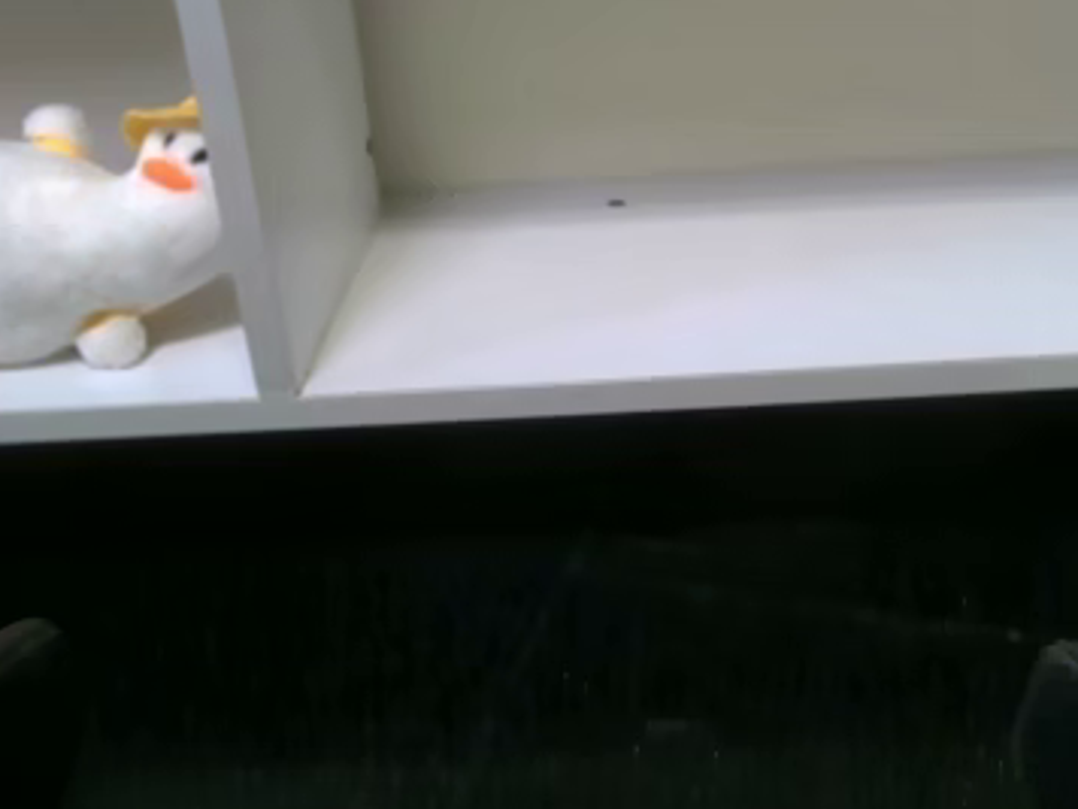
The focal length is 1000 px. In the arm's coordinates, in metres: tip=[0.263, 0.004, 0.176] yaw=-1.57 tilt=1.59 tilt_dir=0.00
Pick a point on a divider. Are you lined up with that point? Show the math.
Divider: pixel (267, 92)
Where the gripper would land if lowered vertically: below the picture
Error right in the picture ≈ -0.091 m
Error up in the picture ≈ 0.231 m
Picture right, in the arm's axes = (cos(yaw), sin(yaw)) = (cos(-1.57), sin(-1.57)) = (0.001, -1.000)
Picture up, in the arm's axes = (-sin(yaw), cos(yaw)) = (1.000, 0.001)
Move = error right * picture right + error up * picture up = -0.091 * (0.001, -1.000) + 0.231 * (1.000, 0.001) = (0.231, 0.091) m
Target = tip + move = (0.263, 0.004) + (0.231, 0.091) = (0.494, 0.095) m
Distance to move = sqrt(0.231^2 + 0.091^2) = 0.248 m
Lined up (within 0.02 m)? 0.248 >= 0.02, so no
